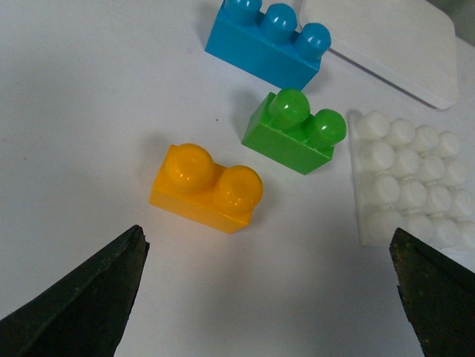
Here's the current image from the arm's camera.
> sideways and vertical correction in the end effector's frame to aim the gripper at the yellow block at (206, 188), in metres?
0.028 metres left and 0.023 metres down
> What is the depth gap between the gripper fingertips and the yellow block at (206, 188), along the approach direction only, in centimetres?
7.1 centimetres
